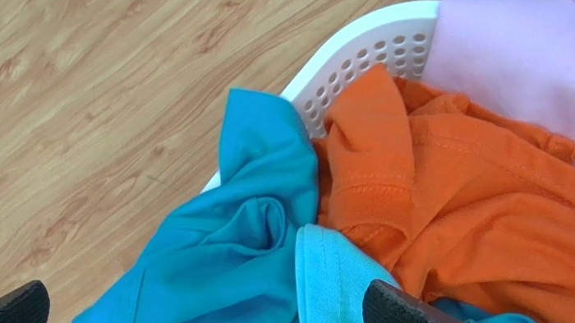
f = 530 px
By how much should the gripper move forward to bring its tips level with the basket near column 377, row 43? Measure in mm. 211 millimeters
Report the distance the teal-blue t-shirt near column 222, row 254 lies ahead of the fingertips along the gripper's heading. Measure in mm. 102 millimeters
so is the basket near column 377, row 43 left of the tool tip or what no
How far laterally do the gripper fingers have to travel to be aligned with the teal-blue t-shirt near column 222, row 254? Measure in mm. 7 millimeters right
